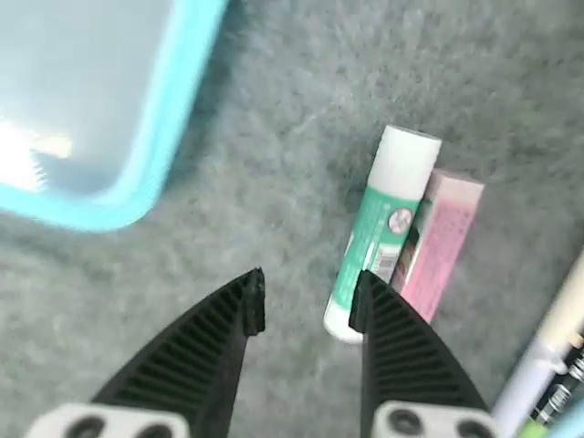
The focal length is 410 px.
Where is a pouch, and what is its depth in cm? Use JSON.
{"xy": [178, 87], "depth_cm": 14.6}
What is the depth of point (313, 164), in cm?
15.9
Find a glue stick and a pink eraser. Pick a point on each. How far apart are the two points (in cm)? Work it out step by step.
Glue stick: at (383, 220), depth: about 14.4 cm
Pink eraser: at (446, 233), depth: about 15.2 cm
Gap across the image: about 2.5 cm
Depth gap = 15.2 - 14.4 = 0.8 cm
Distance = sqrt(gap across the image^2 + depth gap^2) = sqrt(2.5^2 + 0.8^2) = 2.6 cm
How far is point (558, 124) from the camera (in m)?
0.16
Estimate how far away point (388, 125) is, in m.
0.15
